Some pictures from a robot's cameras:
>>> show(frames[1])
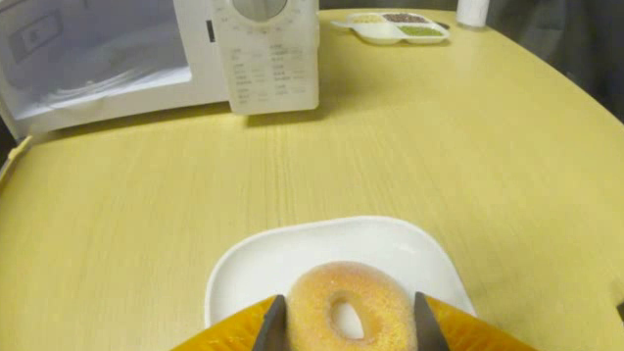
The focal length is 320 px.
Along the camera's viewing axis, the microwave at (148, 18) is 15.9 inches out.
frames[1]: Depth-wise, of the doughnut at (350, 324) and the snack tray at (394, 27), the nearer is the doughnut.
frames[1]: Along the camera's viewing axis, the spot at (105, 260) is 7.4 inches out.
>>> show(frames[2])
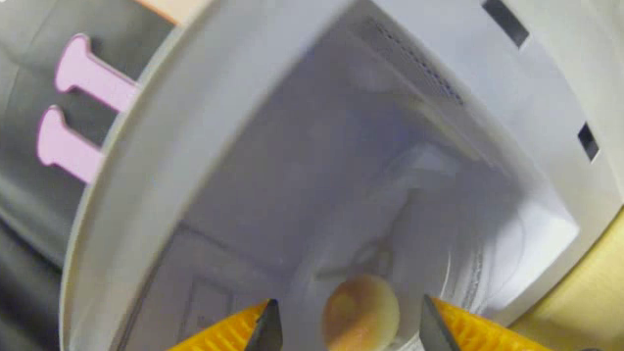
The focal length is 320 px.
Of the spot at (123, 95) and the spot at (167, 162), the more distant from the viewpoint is the spot at (123, 95).
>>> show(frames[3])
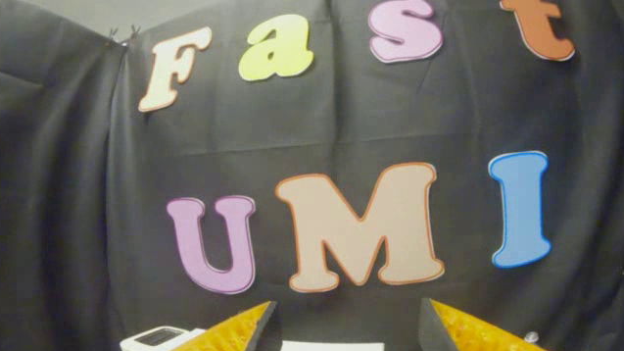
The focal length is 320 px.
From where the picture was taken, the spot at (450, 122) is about 26.4 inches away.
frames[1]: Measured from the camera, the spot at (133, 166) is 10.2 inches away.
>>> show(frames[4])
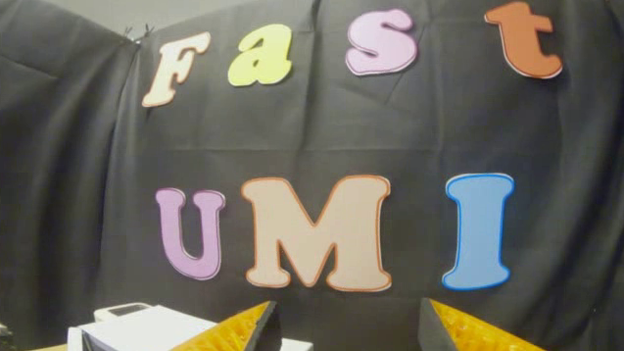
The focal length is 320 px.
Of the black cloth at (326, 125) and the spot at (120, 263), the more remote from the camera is the spot at (120, 263).
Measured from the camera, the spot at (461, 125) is 26.0 inches away.
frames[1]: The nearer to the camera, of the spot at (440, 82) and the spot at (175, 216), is the spot at (175, 216).
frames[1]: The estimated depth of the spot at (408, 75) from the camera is 13.7 inches.
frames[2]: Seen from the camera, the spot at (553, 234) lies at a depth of 5.4 inches.
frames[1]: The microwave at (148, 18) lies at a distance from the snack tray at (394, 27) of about 16.0 inches.
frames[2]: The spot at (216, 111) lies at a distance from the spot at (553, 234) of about 7.1 inches.
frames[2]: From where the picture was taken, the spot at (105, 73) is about 17.4 inches away.
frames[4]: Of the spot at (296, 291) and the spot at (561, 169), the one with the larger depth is the spot at (296, 291).
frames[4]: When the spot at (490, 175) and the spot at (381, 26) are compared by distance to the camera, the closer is the spot at (490, 175).
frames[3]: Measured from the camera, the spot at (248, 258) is 30.5 inches away.
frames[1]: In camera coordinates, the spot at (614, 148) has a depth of 9.2 inches.
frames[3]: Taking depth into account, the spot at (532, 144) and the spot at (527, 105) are 4.4 inches apart.
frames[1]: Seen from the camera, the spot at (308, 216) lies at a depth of 8.2 inches.
